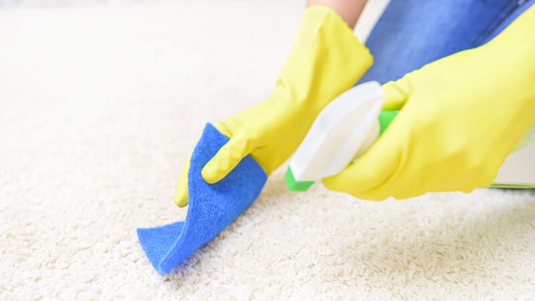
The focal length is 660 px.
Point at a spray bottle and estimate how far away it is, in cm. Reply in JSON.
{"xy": [339, 135], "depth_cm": 52.2}
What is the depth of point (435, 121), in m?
0.531
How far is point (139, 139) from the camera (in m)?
0.799
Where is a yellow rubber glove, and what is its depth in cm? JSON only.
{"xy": [289, 98], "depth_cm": 66.6}
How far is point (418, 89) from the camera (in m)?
0.548
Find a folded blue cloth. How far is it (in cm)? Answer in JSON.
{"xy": [204, 206], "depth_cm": 61.0}
